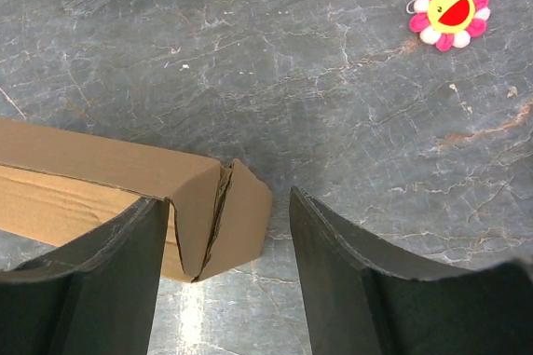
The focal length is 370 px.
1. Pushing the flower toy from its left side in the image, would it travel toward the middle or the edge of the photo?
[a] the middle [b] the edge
[b] the edge
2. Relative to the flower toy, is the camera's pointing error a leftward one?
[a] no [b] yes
[b] yes
